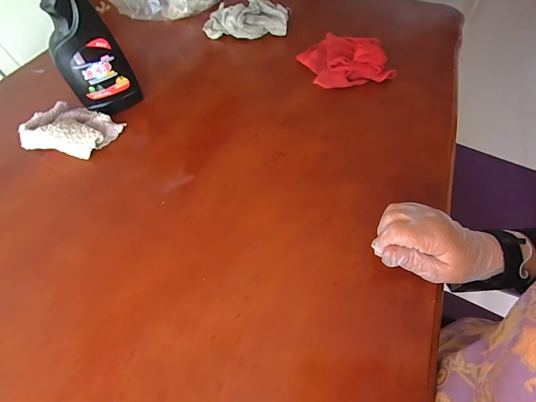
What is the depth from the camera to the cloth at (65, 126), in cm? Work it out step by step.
Edges: (21, 124), (114, 140)
Actual size across the line of sight ~ 14.1 cm
Apparent size = sqrt((114 - 21)**2 + (140 - 124)**2) = 94 px
Focal length ~ 300 px
Distance from the camera = focal length * actual size / apparent size = 300 * 14.1 / 94 = 45.0 cm
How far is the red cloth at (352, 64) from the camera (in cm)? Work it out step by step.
Edges: (300, 62), (383, 50)
Actual size across the line of sight ~ 15.8 cm
Apparent size = sqrt((383 - 300)**2 + (62 - 50)**2) = 84 px
Distance from the camera = focal length * actual size / apparent size = 300 * 15.8 / 84 = 56.4 cm
